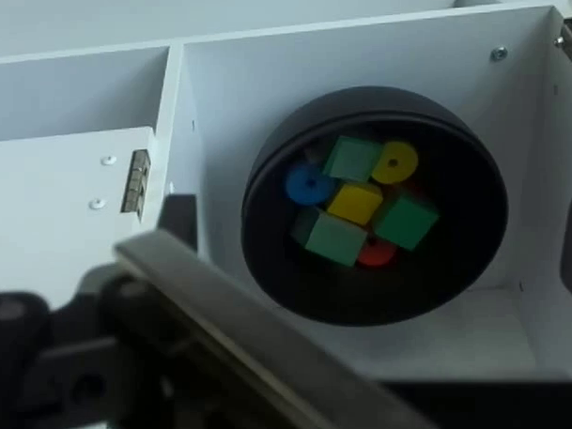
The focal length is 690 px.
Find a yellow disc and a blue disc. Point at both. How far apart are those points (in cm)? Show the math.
Yellow disc: pixel (394, 163), depth ≈ 38.4 cm
Blue disc: pixel (310, 182), depth ≈ 39.2 cm
Difference across the image ≈ 4.8 cm
Depth difference = 39.2 - 38.4 = 0.8 cm
Distance = √(difference across the image² + depth difference²) = √(4.8² + 0.8²) = 4.9 cm
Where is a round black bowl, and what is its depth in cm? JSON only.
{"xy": [380, 99], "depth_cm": 37.3}
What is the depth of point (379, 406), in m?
0.076
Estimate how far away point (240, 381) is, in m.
0.085
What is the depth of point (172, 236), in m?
0.129
